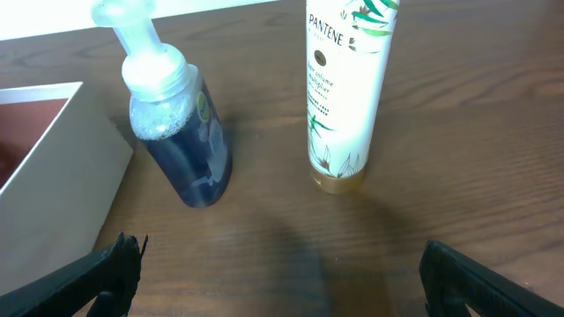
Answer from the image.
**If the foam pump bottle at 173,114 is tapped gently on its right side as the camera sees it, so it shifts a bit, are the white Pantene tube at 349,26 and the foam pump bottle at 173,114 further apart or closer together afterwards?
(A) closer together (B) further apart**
(B) further apart

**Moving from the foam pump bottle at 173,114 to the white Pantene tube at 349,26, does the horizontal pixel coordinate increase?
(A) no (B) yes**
(B) yes

